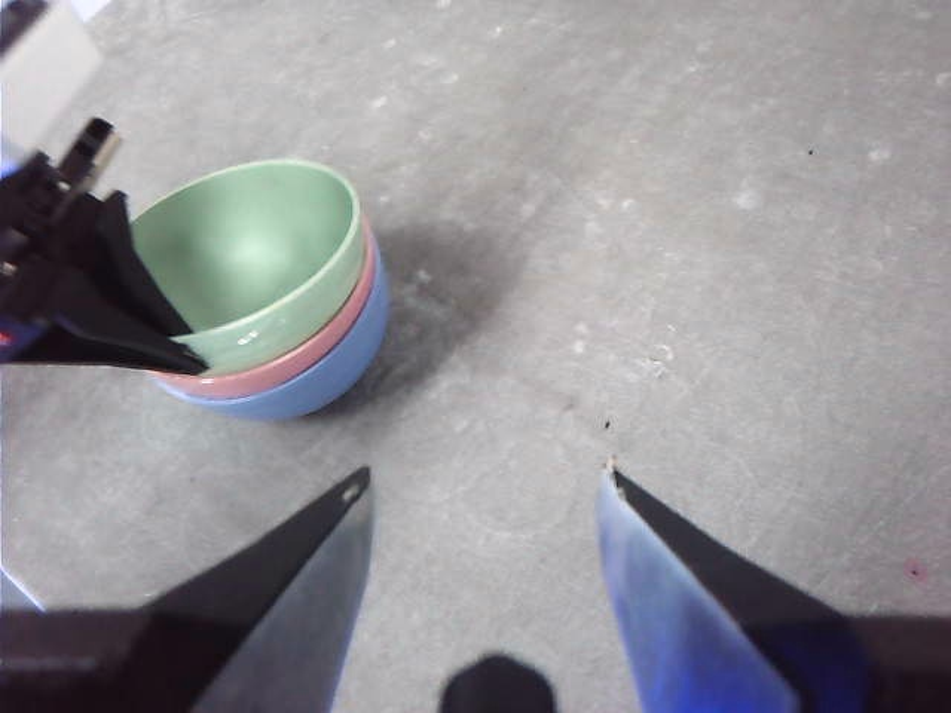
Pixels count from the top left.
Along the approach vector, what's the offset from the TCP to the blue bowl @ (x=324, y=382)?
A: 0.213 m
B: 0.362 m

A

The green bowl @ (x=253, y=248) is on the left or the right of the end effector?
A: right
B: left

B

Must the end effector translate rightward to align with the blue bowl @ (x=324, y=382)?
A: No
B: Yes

A

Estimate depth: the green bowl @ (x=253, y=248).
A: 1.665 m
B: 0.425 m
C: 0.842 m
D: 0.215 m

B

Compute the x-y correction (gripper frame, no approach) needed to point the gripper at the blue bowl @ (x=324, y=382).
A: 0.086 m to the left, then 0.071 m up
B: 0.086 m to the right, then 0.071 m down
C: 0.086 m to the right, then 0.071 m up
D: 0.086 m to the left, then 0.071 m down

D

